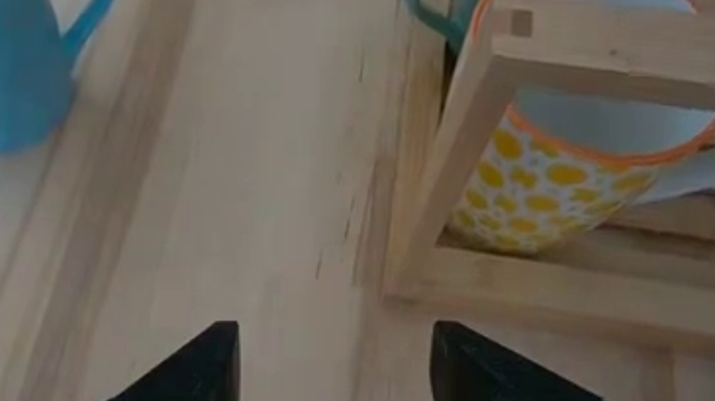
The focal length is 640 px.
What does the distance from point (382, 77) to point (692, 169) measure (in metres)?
0.157

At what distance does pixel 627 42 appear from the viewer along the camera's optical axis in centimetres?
14.4

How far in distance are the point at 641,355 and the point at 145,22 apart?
0.302 meters

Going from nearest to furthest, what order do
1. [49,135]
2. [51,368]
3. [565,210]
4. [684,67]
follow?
[684,67]
[565,210]
[51,368]
[49,135]

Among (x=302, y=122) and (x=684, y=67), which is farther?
(x=302, y=122)

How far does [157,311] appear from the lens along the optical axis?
0.275 meters

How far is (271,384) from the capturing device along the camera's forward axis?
0.266 meters

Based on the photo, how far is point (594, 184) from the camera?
214 mm

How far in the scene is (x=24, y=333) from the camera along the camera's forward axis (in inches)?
10.38

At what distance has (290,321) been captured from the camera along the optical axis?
0.918ft

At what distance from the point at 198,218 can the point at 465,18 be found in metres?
0.155

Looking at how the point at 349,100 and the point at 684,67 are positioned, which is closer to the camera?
the point at 684,67

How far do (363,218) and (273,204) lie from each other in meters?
0.044

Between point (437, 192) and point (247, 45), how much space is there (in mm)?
193

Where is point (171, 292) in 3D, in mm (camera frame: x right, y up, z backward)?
(-85, -42, -280)

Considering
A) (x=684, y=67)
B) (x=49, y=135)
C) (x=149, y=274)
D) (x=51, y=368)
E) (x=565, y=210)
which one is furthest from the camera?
(x=49, y=135)

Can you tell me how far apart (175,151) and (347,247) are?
100 mm

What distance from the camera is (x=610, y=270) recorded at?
0.998 ft

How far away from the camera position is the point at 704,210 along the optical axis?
324 mm

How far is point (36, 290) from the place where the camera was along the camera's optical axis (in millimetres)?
273

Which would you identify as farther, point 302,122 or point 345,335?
point 302,122

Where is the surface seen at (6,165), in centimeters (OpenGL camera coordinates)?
(-17.5, 1.8, -30.1)

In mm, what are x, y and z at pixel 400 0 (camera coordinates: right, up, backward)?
(23, 113, -375)
